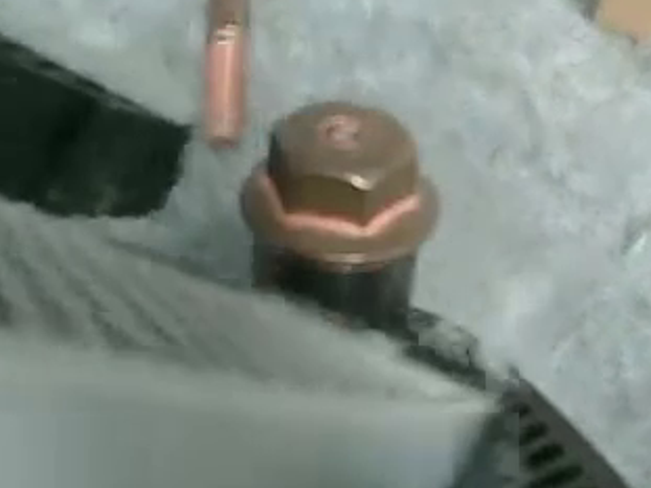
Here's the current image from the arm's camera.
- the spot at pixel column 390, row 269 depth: 4 in
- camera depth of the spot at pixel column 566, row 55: 9 in
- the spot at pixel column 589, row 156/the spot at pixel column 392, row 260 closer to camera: the spot at pixel column 392, row 260
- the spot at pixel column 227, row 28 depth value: 9 in
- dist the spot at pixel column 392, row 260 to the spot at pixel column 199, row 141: 5 in
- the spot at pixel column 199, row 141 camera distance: 9 in
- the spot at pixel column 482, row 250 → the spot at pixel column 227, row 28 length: 3 in
